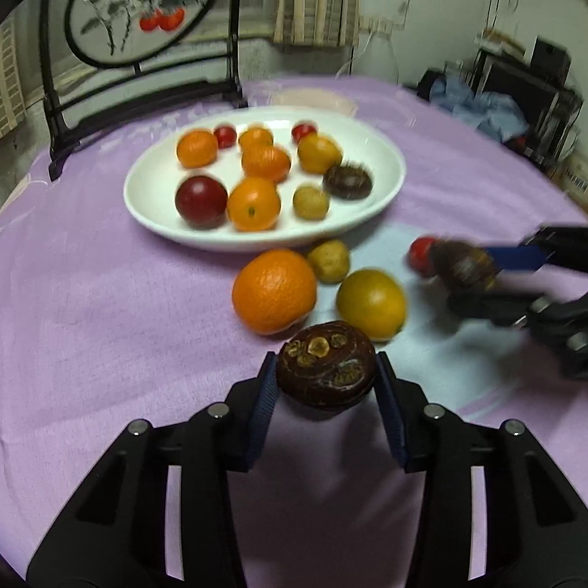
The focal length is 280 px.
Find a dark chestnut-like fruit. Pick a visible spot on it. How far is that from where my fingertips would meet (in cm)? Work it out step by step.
Where the fingertips would meet: at (324, 359), depth ~ 13.1 cm
Dark chestnut-like fruit: at (325, 364), depth ~ 10.4 cm
Ahead = object depth - fingertip depth = 10.4 - 13.1 = -2.7 cm
Right of the fingertips ~ 0.0 cm
Down from the fingertips ~ -0.5 cm
Straight-line distance = sqrt(ahead**2 + right**2 + down**2) = sqrt((-2.7)**2 + 0.0**2 + (-0.5)**2) = 2.7 cm
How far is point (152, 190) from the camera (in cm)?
20.5
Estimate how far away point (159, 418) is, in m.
0.112
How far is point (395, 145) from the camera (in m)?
0.333
